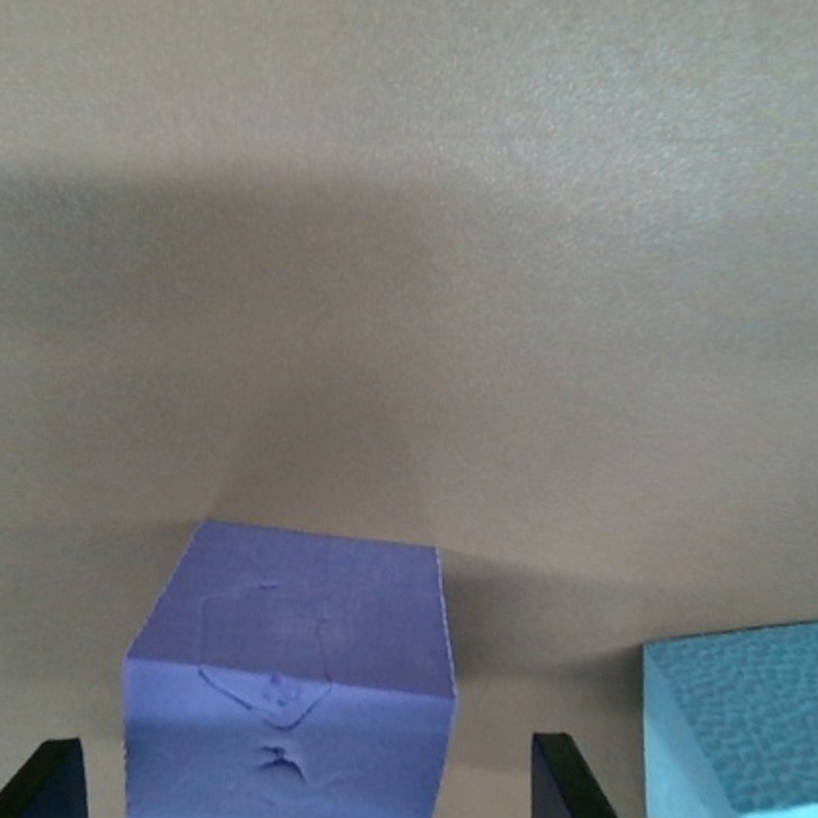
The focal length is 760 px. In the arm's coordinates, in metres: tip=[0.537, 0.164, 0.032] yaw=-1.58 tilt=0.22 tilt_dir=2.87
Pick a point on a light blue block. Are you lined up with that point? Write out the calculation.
Light blue block: at (805, 734)
Spot straight below the gripper: (309, 748)
Offset right in the image ≈ 0.106 m
Offset up in the image ≈ 0.004 m
Image right, in the arm's axes = (cos(yaw), sin(yaw)) = (cos(-1.58), sin(-1.58)) = (-0.009, -1.000)
Image up, in the arm's axes = (-sin(yaw), cos(yaw)) = (1.000, -0.009)
Move = offset right × image right + offset up × image up = 0.106 × (-0.009, -1.000) + 0.004 × (1.000, -0.009) = (0.003, -0.106) m
New position = tip + move = (0.537, 0.164) + (0.003, -0.106) = (0.540, 0.058) m
Distance to move = √(0.003² + (-0.106)²) = 0.106 m
Lined up (within 0.02 m)? 0.106 ≥ 0.02, so no
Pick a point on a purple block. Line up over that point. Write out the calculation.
Purple block: at (286, 715)
Spot straight below the gripper: (309, 748)
Offset right in the image ≈ 0.000 m
Offset up in the image ≈ 0.026 m
Image right, in the arm's axes = (cos(yaw), sin(yaw)) = (cos(-1.58), sin(-1.58)) = (-0.009, -1.000)
Image up, in the arm's axes = (-sin(yaw), cos(yaw)) = (1.000, -0.009)
Move = offset right × image right + offset up × image up = 0.000 × (-0.009, -1.000) + 0.026 × (1.000, -0.009) = (0.026, 0.000) m
New position = tip + move = (0.537, 0.164) + (0.026, 0.000) = (0.563, 0.164) m
Distance to move = √(0.026² + 0.000²) = 0.026 m
Lined up to begin with (within 0.02 m)? 0.026 ≥ 0.02, so no
